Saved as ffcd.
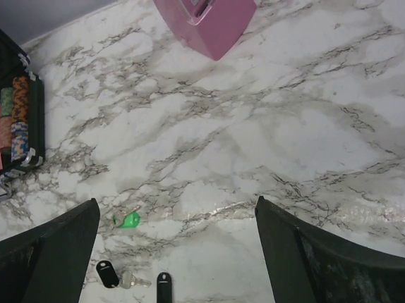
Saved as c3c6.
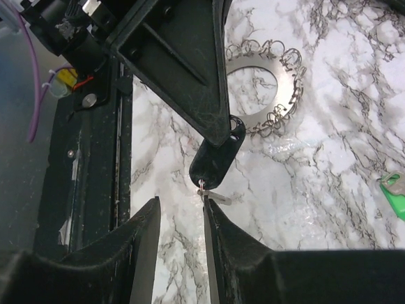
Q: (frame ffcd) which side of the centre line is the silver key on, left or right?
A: left
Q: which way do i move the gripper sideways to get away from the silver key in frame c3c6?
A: left
